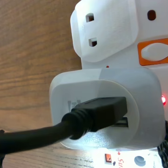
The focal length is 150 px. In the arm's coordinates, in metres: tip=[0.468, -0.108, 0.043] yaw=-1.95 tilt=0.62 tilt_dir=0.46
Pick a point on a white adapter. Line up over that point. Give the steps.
White adapter: at (112, 88)
Going straight down, the gripper lands at: (72, 138)
Offset right in the image: about 0.027 m
Offset up in the image: about 0.033 m
Image right, in the arm's axes = (cos(yaw), sin(yaw)) = (cos(-1.95), sin(-1.95)) = (-0.370, -0.929)
Image up, in the arm's axes = (-sin(yaw), cos(yaw)) = (0.929, -0.370)
Move = offset right * image right + offset up * image up = 0.027 * (-0.370, -0.929) + 0.033 * (0.929, -0.370) = (0.021, -0.037) m
New position = tip + move = (0.468, -0.108) + (0.021, -0.037) = (0.489, -0.145) m
Distance to move = sqrt(0.021^2 + (-0.037)^2) = 0.043 m
Lined up before the move (within 0.02 m)? 0.043 >= 0.02, so no
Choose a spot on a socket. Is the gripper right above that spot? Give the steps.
Socket: at (163, 28)
Going straight down, the gripper lands at: (72, 138)
Offset right in the image: about 0.050 m
Offset up in the image: about 0.069 m
Image right, in the arm's axes = (cos(yaw), sin(yaw)) = (cos(-1.95), sin(-1.95)) = (-0.370, -0.929)
Image up, in the arm's axes = (-sin(yaw), cos(yaw)) = (0.929, -0.370)
Move = offset right * image right + offset up * image up = 0.050 * (-0.370, -0.929) + 0.069 * (0.929, -0.370) = (0.046, -0.072) m
New position = tip + move = (0.468, -0.108) + (0.046, -0.072) = (0.514, -0.180) m
Distance to move = sqrt(0.046^2 + (-0.072)^2) = 0.085 m
Lined up (within 0.02 m)? 0.085 >= 0.02, so no
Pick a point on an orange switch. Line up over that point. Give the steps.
Orange switch: at (156, 52)
Going straight down, the gripper lands at: (72, 138)
Offset right in the image: about 0.046 m
Offset up in the image: about 0.055 m
Image right, in the arm's axes = (cos(yaw), sin(yaw)) = (cos(-1.95), sin(-1.95)) = (-0.370, -0.929)
Image up, in the arm's axes = (-sin(yaw), cos(yaw)) = (0.929, -0.370)
Move = offset right * image right + offset up * image up = 0.046 * (-0.370, -0.929) + 0.055 * (0.929, -0.370) = (0.034, -0.063) m
New position = tip + move = (0.468, -0.108) + (0.034, -0.063) = (0.502, -0.171) m
Distance to move = sqrt(0.034^2 + (-0.063)^2) = 0.072 m
Lined up before the move (within 0.02 m)? 0.072 >= 0.02, so no
